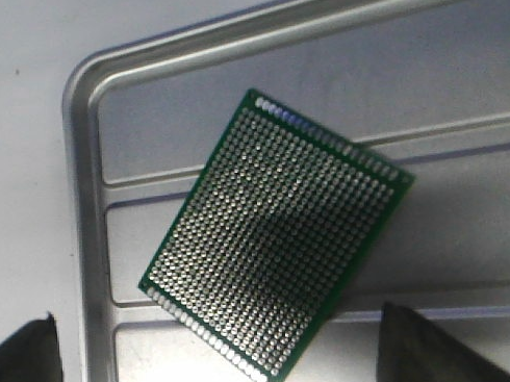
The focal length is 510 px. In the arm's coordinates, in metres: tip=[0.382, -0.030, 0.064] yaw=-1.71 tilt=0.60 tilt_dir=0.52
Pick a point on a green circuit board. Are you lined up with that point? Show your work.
Green circuit board: pixel (289, 202)
Where the gripper would land, going straight down: (283, 324)
Offset right in the image ≈ 0.004 m
Offset up in the image ≈ 0.039 m
Image right, in the arm's axes = (cos(yaw), sin(yaw)) = (cos(-1.71), sin(-1.71)) = (-0.139, -0.990)
Image up, in the arm's axes = (-sin(yaw), cos(yaw)) = (0.990, -0.139)
Move = offset right · image right + offset up · image up = 0.004 · (-0.139, -0.990) + 0.039 · (0.990, -0.139) = (0.038, -0.009) m
New position = tip + move = (0.382, -0.030) + (0.038, -0.009) = (0.420, -0.039) m
Distance to move = √(0.038² + (-0.009)²) = 0.039 m
Lined up (within 0.02 m)? 0.039 ≥ 0.02, so no
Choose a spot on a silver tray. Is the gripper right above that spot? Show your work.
Silver tray: pixel (418, 66)
Where the gripper would land, going straight down: (283, 324)
Offset right in the image ≈ 0.044 m
Offset up in the image ≈ 0.078 m
Image right, in the arm's axes = (cos(yaw), sin(yaw)) = (cos(-1.71), sin(-1.71)) = (-0.139, -0.990)
Image up, in the arm's axes = (-sin(yaw), cos(yaw)) = (0.990, -0.139)
Move = offset right · image right + offset up · image up = 0.044 · (-0.139, -0.990) + 0.078 · (0.990, -0.139) = (0.071, -0.054) m
New position = tip + move = (0.382, -0.030) + (0.071, -0.054) = (0.453, -0.084) m
Distance to move = √(0.071² + (-0.054)²) = 0.089 m
Lined up (within 0.02 m)? 0.089 ≥ 0.02, so no
